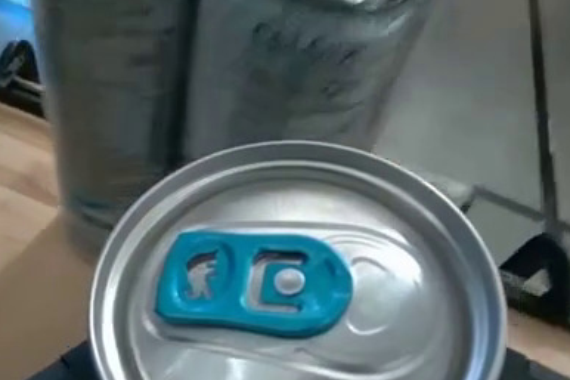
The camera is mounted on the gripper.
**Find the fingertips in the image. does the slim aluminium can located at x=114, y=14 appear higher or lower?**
higher

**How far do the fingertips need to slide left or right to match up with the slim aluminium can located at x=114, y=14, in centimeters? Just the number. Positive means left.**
4.6

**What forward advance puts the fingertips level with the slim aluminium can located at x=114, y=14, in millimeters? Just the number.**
48

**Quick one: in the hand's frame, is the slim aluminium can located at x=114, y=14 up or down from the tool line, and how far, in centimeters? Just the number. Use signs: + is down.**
-6.6

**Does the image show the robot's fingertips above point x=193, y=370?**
yes

